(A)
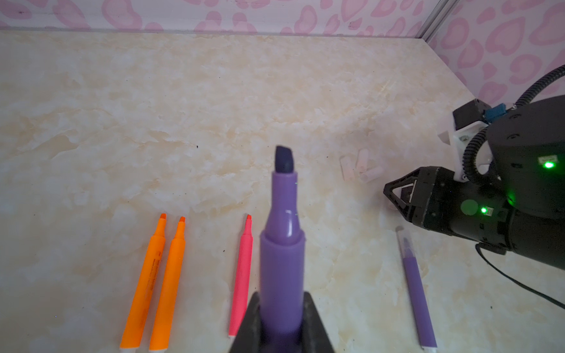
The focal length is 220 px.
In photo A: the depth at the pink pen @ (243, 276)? 23.4cm.
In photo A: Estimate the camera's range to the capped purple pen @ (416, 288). 27.2cm.
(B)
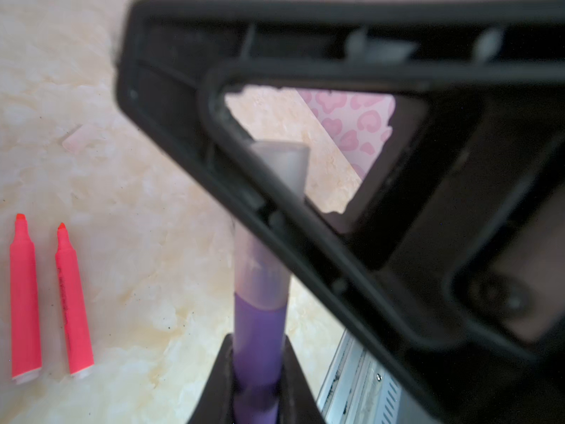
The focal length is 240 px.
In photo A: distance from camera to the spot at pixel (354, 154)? 37.1cm.
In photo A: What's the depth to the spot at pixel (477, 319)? 28.5cm.
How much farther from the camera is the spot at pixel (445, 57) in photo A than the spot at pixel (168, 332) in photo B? 43.7cm.
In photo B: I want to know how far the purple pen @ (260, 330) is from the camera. 6.5cm.
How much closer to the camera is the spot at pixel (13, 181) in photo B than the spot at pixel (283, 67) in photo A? 25.1cm.
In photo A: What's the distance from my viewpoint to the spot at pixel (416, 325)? 26.1cm.
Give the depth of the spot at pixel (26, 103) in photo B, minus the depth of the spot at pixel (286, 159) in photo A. 15.8cm.
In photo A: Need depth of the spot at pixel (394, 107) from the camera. 46.2cm.
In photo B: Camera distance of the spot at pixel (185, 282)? 25.5cm.
